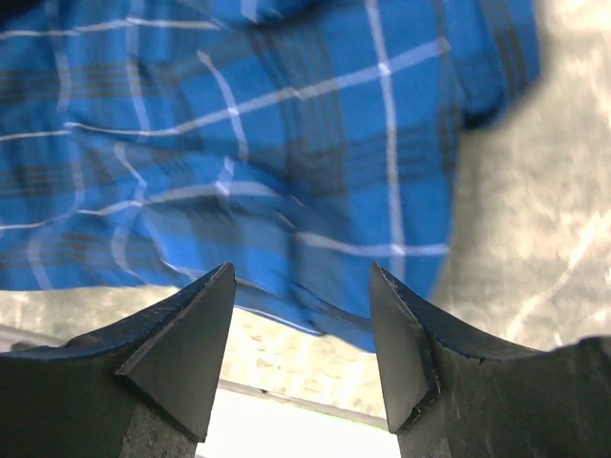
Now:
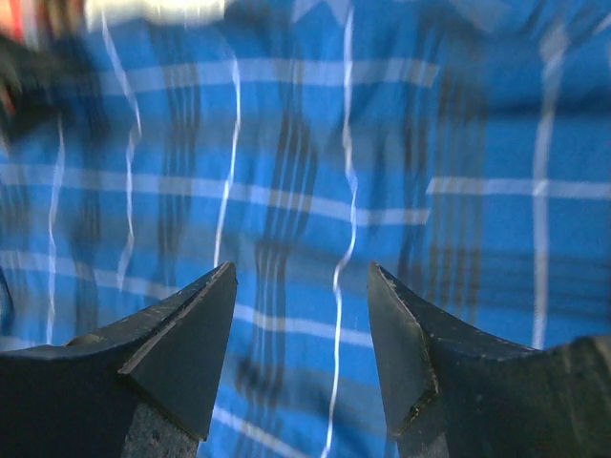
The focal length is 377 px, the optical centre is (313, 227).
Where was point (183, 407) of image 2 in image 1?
on the gripper
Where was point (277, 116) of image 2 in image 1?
out of view
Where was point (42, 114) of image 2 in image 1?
out of view
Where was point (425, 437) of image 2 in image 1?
on the gripper
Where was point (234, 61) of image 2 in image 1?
out of view
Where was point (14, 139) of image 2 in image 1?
out of view
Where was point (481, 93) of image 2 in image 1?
out of view
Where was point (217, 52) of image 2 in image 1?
out of view
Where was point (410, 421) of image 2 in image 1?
on the gripper
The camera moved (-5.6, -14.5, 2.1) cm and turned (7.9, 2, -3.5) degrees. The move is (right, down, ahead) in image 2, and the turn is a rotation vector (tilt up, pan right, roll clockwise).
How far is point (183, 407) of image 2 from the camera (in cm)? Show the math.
Same point in image 1: it moves with the camera, so can't triangulate
Depth by eye: about 9.2 cm
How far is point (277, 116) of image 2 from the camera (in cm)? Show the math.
Same point in image 1: out of view, so can't triangulate
Depth by eye: about 31.9 cm
